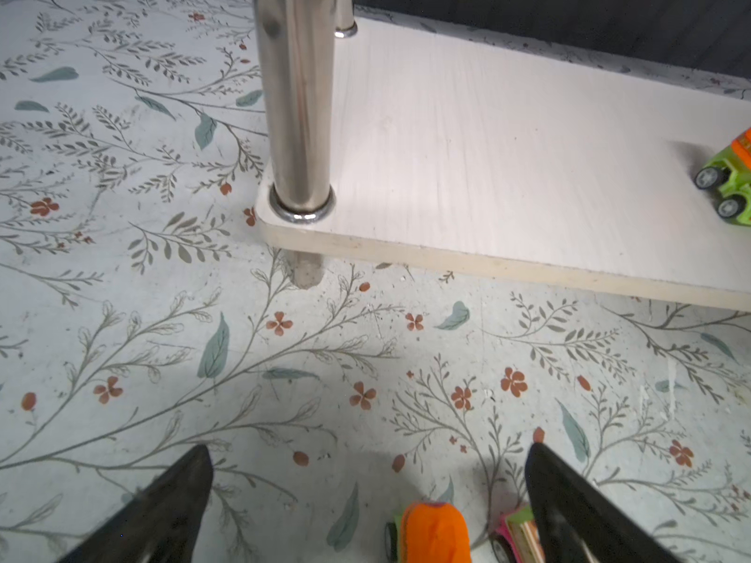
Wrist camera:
Does reaching the orange-topped green car near <741, 172> mean moving the hand left or right? Return JSON. Answer: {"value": "right"}
remaining end effector advance to the orange-topped green car near <741, 172> in centimeters? Return JSON. Answer: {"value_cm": 13}
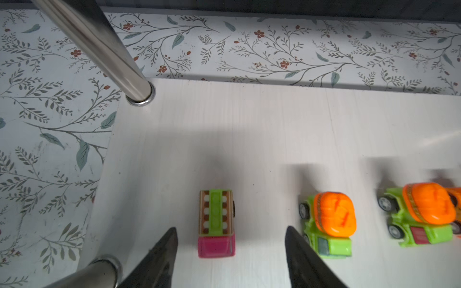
Does reaching the orange-topped green car near <327, 210> mean moving the hand left or right? Return JSON. Answer: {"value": "right"}
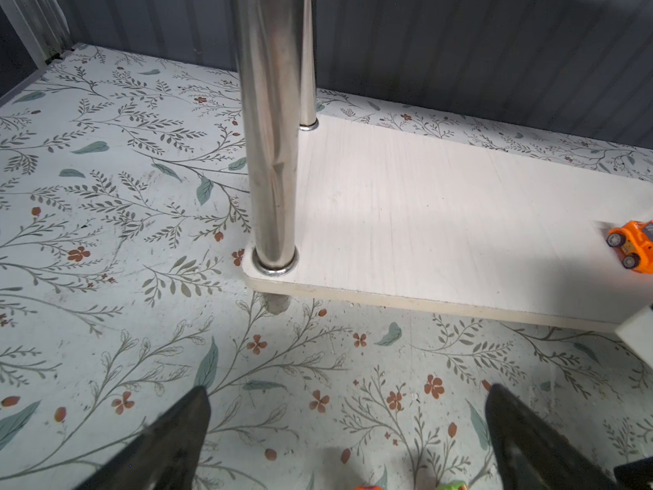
Does reaching the orange car mean moving the hand left or right? Return JSON. Answer: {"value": "right"}
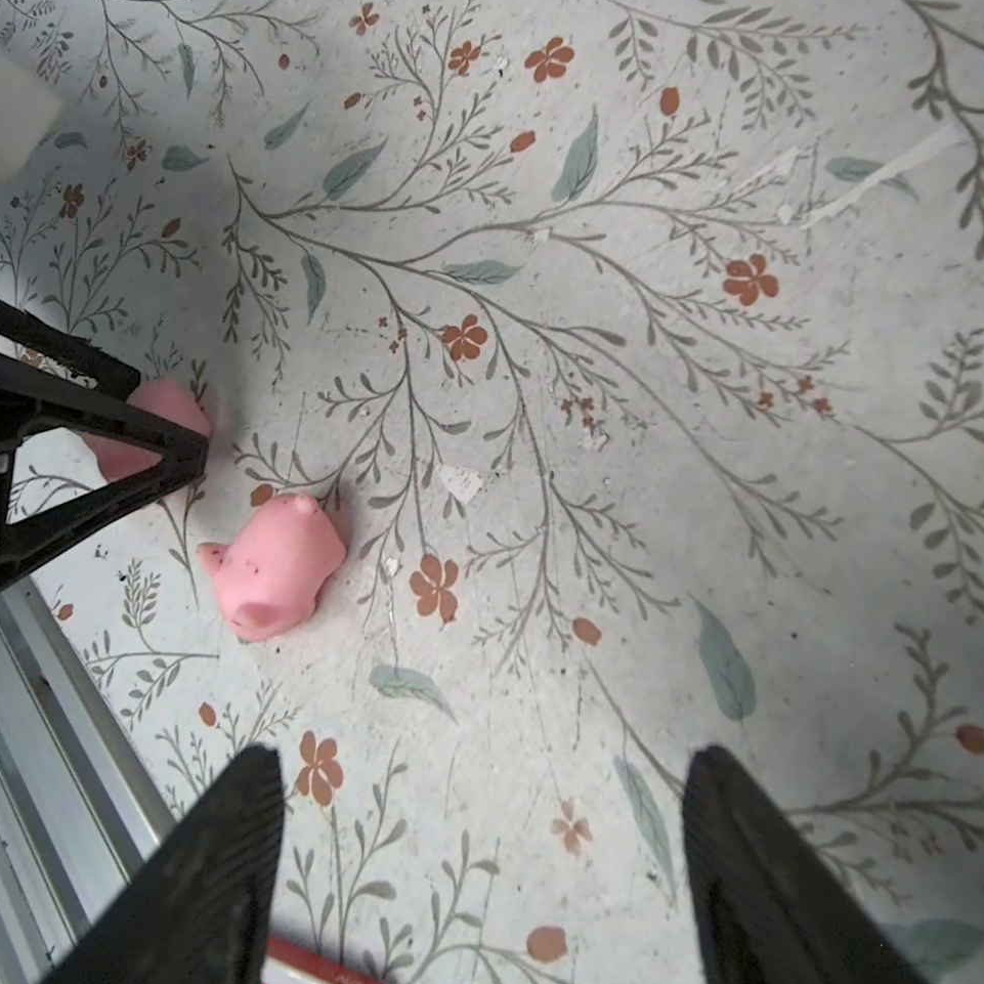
Does reaching the pig near <270, 573> mean moving the hand left or right? Return JSON. Answer: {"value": "left"}
